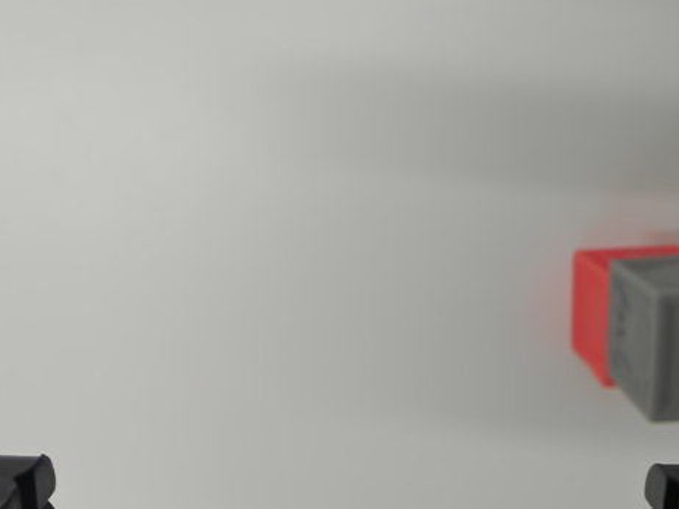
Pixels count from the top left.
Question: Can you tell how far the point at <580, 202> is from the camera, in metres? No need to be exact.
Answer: 0.38 m

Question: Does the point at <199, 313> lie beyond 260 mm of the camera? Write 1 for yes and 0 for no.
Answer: 1

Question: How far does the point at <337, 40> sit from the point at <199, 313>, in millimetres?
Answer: 156 mm

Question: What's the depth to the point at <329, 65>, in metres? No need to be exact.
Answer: 0.36 m

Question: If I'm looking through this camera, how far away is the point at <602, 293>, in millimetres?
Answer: 339 mm

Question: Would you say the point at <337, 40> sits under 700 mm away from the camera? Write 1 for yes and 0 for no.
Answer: 1

